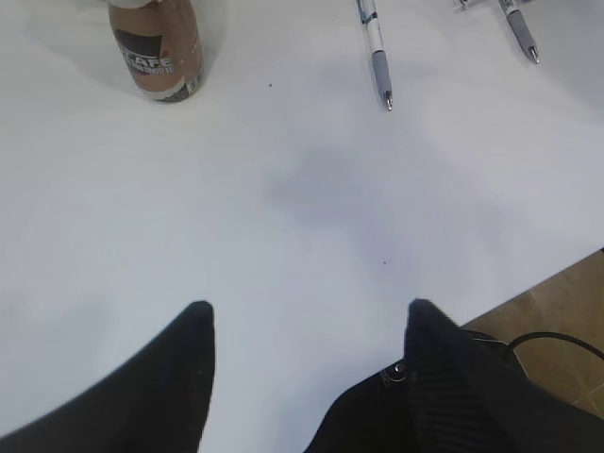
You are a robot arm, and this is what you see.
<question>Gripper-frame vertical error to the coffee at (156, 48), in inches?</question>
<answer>2.4 up</answer>
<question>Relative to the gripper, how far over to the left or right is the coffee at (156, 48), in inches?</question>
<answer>4.0 left</answer>
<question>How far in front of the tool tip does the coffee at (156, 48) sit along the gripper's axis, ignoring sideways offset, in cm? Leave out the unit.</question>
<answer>23.1</answer>
